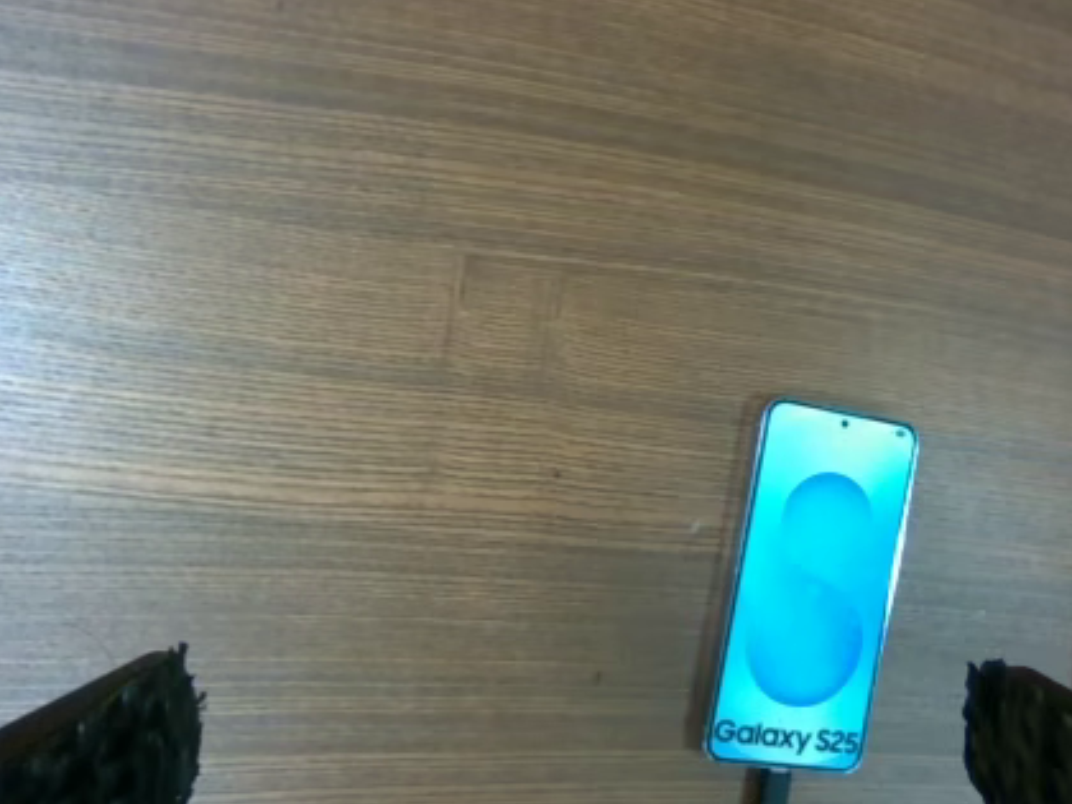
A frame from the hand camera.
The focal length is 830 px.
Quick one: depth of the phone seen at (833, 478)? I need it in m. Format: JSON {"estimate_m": 0.334}
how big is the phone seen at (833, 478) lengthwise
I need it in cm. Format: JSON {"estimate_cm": 14.4}
